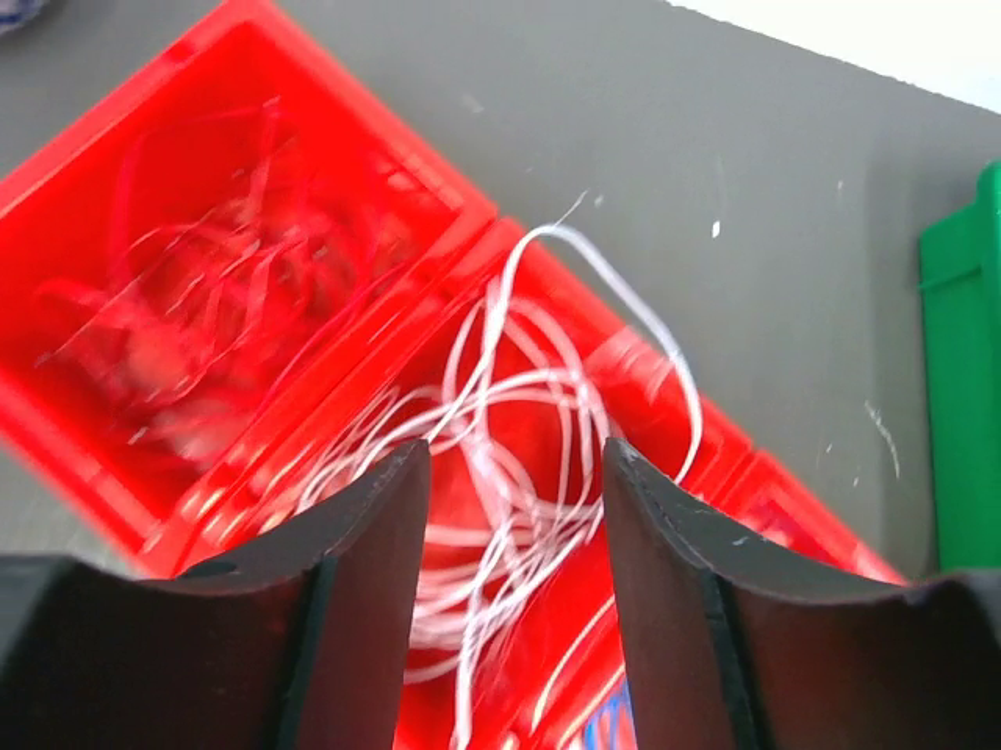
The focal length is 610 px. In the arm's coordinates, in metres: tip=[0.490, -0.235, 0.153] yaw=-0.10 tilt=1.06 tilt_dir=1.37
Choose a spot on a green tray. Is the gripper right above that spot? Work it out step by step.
Green tray: pixel (961, 249)
Spot straight below the gripper: (478, 466)
Error right in the image ~ 0.232 m
Error up in the image ~ 0.103 m
Image right, in the arm's axes = (cos(yaw), sin(yaw)) = (cos(-0.10), sin(-0.10)) = (0.995, -0.100)
Image up, in the arm's axes = (-sin(yaw), cos(yaw)) = (0.100, 0.995)
Move = error right * image right + error up * image up = 0.232 * (0.995, -0.100) + 0.103 * (0.100, 0.995) = (0.241, 0.079) m
Goal = tip + move = (0.490, -0.235) + (0.241, 0.079) = (0.731, -0.156) m
Length of the move = sqrt(0.241**2 + 0.079**2) = 0.254 m
Lined up (within 0.02 m)? 0.254 >= 0.02, so no
